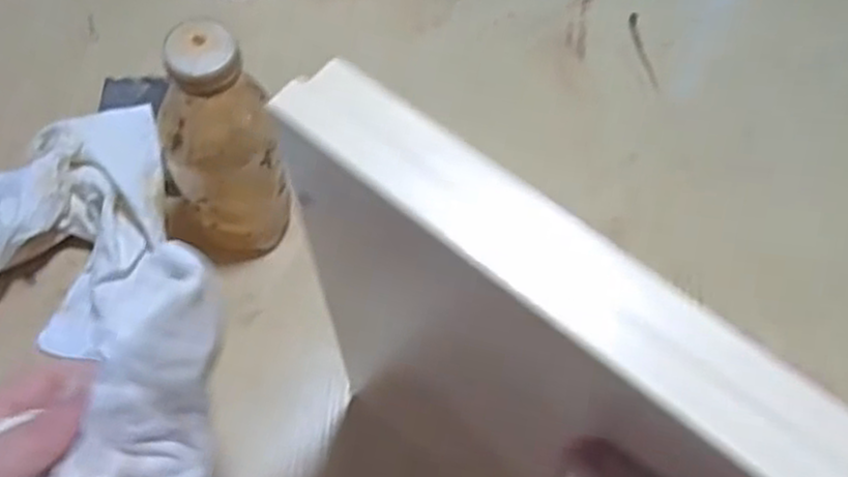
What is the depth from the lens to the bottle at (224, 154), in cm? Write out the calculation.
Edge pixels: (207, 19), (235, 262)
Real span across the view ≈ 15.4 cm
Apparent span = √((235 - 207)² + (262 - 19)²) = 245 px
Focal length ≈ 780 px
Distance = focal length × real span / apparent span = 780 × 15.4 / 245 = 49.0 cm
